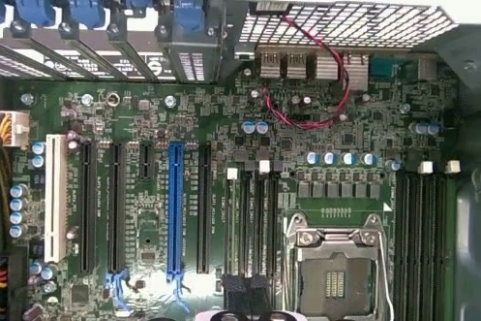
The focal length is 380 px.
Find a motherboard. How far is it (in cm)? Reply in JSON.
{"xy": [160, 191], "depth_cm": 27.4}
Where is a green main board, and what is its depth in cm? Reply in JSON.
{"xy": [209, 113], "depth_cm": 27.6}
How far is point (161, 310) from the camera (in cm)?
27.4
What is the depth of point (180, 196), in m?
0.266
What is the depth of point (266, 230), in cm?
27.6
